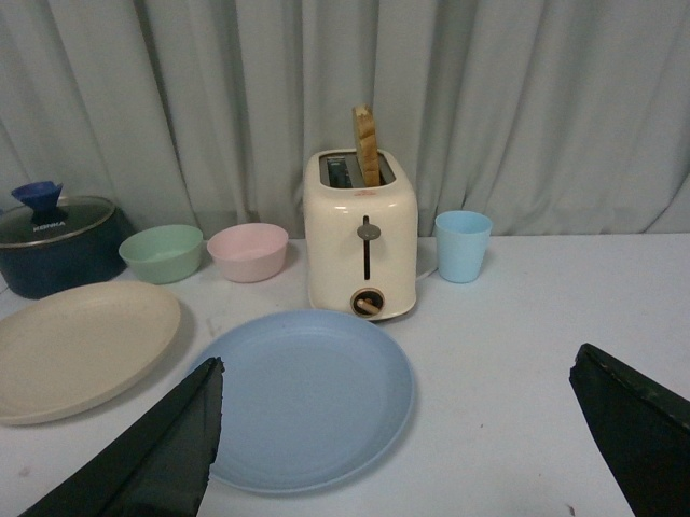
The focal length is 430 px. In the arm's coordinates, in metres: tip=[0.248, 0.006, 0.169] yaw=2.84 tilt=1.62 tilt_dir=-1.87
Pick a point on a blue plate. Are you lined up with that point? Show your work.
Blue plate: at (303, 397)
Spot straight below the gripper: below the image
Gap right in the image ~ -0.057 m
Gap up in the image ~ 0.235 m
Image right, in the arm's axes = (cos(yaw), sin(yaw)) = (cos(2.84), sin(2.84)) = (-0.955, 0.297)
Image up, in the arm's axes = (-sin(yaw), cos(yaw)) = (-0.297, -0.955)
Move = gap right * image right + gap up * image up = -0.057 * (-0.955, 0.297) + 0.235 * (-0.297, -0.955) = (-0.015, -0.241) m
Goal = tip + move = (0.248, 0.006) + (-0.015, -0.241) = (0.233, -0.235) m
Length of the move = sqrt((-0.015)**2 + (-0.241)**2) = 0.241 m
Lined up (within 0.02 m)? 0.241 >= 0.02, so no
